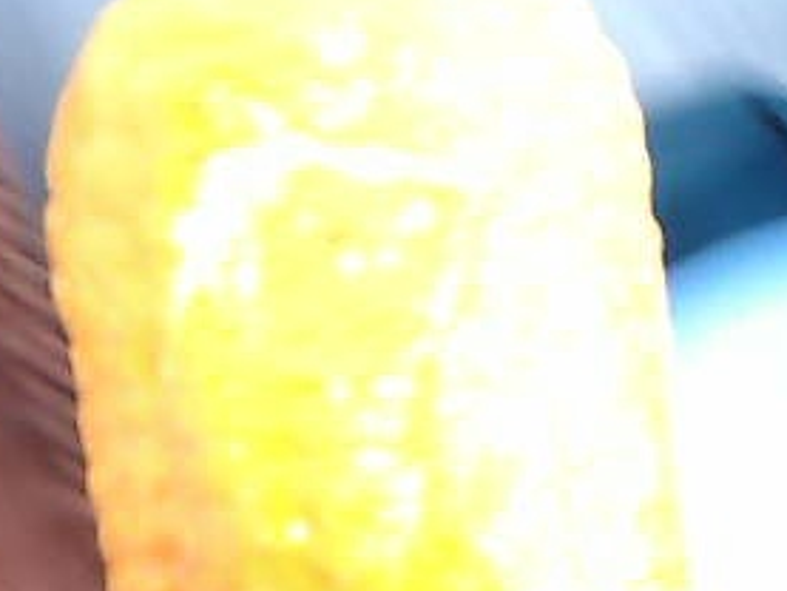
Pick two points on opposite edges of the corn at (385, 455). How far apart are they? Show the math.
Actual size ≈ 4.1 cm
Edges: (88, 487), (670, 425)
Size in pixels = sqrt((670 - 88)^2 + (487 - 425)^2) = 585 px
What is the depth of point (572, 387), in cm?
8.4
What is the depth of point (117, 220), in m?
0.083
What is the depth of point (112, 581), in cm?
9.2
